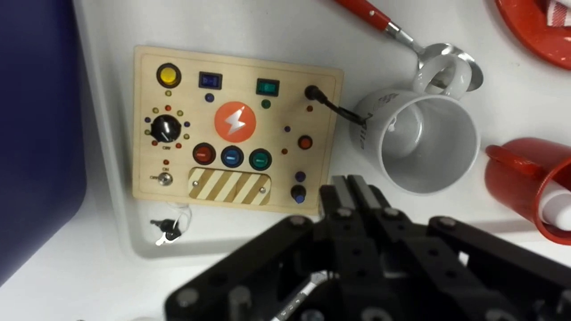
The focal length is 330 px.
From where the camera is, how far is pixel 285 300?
11.5 centimetres

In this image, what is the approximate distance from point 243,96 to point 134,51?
0.105 m

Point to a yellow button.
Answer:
(168, 75)

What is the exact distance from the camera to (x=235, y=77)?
0.304m

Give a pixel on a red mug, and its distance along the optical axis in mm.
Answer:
[518,174], 306 mm

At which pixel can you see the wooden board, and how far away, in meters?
(241, 91), 0.308 meters

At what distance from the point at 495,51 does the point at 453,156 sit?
0.133 meters

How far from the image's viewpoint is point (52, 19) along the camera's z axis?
0.275 meters

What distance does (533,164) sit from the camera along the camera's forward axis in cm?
29.1

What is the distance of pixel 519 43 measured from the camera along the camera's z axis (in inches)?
12.78

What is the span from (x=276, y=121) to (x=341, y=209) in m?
0.196

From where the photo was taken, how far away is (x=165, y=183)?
0.327m

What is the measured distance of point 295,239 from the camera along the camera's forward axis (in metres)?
0.111

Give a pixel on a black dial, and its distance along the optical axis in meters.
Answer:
[166, 128], 0.308 meters

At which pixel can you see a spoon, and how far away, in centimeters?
[403,37], 31.8 centimeters

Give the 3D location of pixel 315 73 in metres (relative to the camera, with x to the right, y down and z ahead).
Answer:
(0.028, -0.081, 0.305)

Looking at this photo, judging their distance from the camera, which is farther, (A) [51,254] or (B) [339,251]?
(A) [51,254]

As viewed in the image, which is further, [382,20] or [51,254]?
[51,254]

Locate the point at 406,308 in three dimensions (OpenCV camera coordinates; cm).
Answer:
(3.1, 3.8, 8.5)

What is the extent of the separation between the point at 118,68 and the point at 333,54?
8.35 inches

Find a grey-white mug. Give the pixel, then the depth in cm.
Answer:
[428,147], 32.2 cm

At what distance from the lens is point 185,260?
36.4 centimetres

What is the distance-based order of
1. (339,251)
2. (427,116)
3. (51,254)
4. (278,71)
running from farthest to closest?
(51,254)
(427,116)
(278,71)
(339,251)
